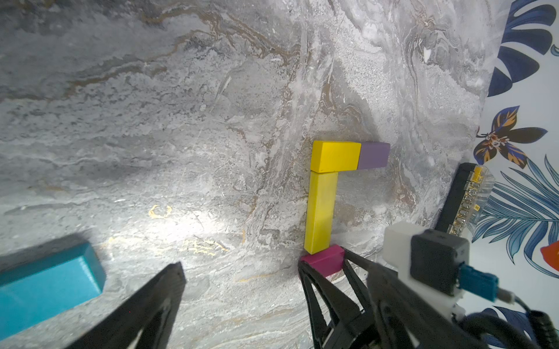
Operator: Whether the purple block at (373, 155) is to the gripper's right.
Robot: Yes.
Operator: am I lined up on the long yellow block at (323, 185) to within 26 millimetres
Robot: No.
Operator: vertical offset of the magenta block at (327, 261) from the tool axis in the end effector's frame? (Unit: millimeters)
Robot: down 114
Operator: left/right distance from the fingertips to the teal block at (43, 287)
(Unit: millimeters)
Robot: left 129
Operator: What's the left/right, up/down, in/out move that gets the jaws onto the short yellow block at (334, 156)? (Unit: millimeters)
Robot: right 62; up 4; forward 123
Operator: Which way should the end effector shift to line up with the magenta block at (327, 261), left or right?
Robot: right
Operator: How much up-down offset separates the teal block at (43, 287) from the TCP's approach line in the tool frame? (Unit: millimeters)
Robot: down 18
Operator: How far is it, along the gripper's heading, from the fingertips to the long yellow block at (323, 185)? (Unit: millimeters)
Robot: 112
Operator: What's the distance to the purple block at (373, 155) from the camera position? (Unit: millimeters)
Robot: 237
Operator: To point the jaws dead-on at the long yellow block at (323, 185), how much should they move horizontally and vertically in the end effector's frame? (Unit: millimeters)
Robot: right 50; down 22
